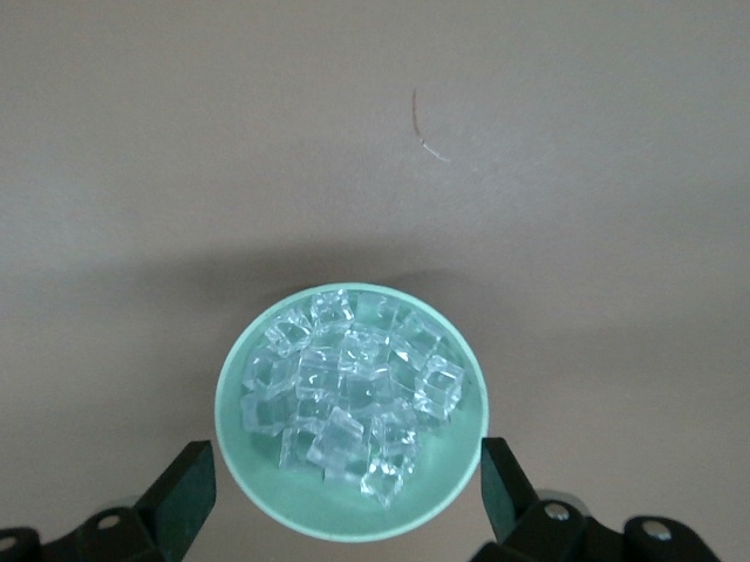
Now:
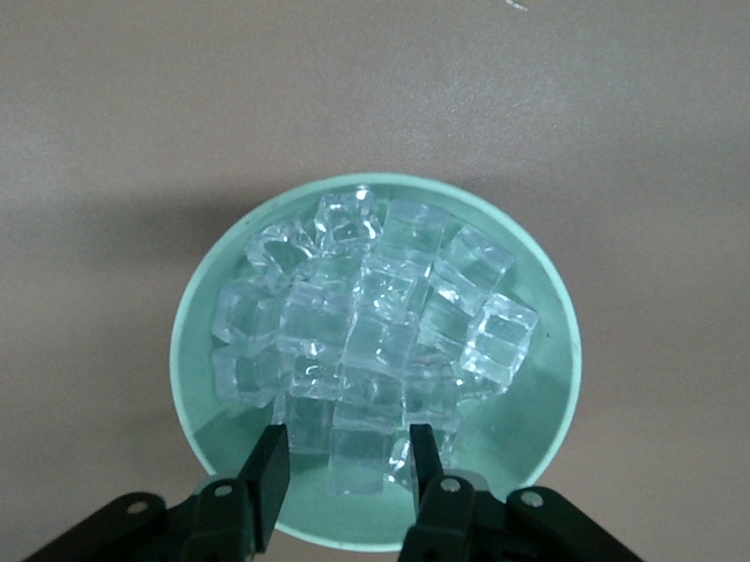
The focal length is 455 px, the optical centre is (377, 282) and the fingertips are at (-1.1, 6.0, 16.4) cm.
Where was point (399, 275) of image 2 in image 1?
[368, 343]
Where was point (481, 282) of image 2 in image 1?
[422, 348]
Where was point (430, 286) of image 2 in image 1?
[391, 349]
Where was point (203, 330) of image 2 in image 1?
[236, 382]
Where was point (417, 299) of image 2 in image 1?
[382, 359]
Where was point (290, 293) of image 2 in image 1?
[298, 357]
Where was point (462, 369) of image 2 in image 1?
[414, 408]
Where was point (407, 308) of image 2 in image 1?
[374, 366]
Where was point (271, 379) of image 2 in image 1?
[281, 416]
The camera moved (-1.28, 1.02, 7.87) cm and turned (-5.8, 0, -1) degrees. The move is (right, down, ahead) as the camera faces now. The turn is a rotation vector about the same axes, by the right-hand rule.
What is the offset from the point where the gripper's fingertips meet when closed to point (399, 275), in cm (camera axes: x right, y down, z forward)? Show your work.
Match in image 1: (368, 343)
Lens distortion: small
Corrected for the turn = (368, 343) rotated by (5.8, 0, 1) degrees = (367, 296)
Shift in x = 367 − 399 = -32 px
Pixels from centre = 367 − 377 = -10 px
Depth = (focal length × move right − pixels from centre × move ahead) / shift = (455 × (-1.28) − (-10) × 7.87) / (-32) = (-582.4 − (-78.7)) / (-32) = -503.7 / (-32) = 15.7 cm
Right of the camera = (x − centre x) × depth / focal length = (399 − 377) × 15.7 / 455 = 0.8 cm
Down from the camera = (y − centre y) × depth / focal length = (275 − 282) × 15.7 / 455 = -0.2 cm
Offset = (right, down, depth) − fingertips = (0.8, -0.2, 15.7) − (-1.1, 6.0, 16.4) = (1.9, -6.2, -0.7) cm
Would the fingertips close on that exact spot? no
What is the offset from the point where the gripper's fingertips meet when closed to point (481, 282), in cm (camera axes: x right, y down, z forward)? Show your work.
Match in image 1: (422, 348)
Lens distortion: small
Corrected for the turn = (422, 348) rotated by (5.8, 0, 1) degrees = (421, 302)
Shift in x = 421 − 481 = -60 px
Pixels from centre = 421 − 377 = 44 px
Depth = (focal length × move right − pixels from centre × move ahead) / shift = (455 × (-1.28) − 44 × 7.87) / (-60) = (-582.4 − 346.28) / (-60) = -928.68 / (-60) = 15.5 cm
Right of the camera = (x − centre x) × depth / focal length = (481 − 377) × 15.5 / 455 = 3.5 cm
Down from the camera = (y − centre y) × depth / focal length = (282 − 282) × 15.5 / 455 = 0.0 cm
Offset = (right, down, depth) − fingertips = (3.5, 0.0, 15.5) − (-1.1, 6.0, 16.4) = (4.6, -6.0, -0.9) cm
Would the fingertips close on that exact spot? no
